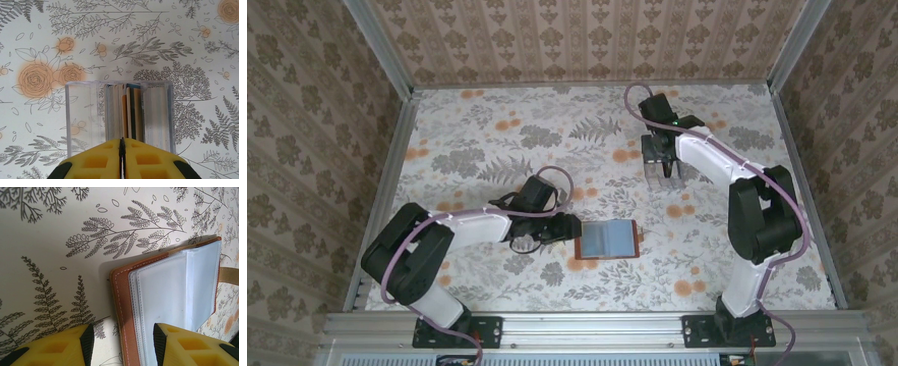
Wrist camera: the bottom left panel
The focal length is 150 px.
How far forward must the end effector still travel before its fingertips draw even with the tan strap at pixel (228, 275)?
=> approx. 9.9 centimetres
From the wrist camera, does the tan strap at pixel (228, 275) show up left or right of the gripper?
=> right
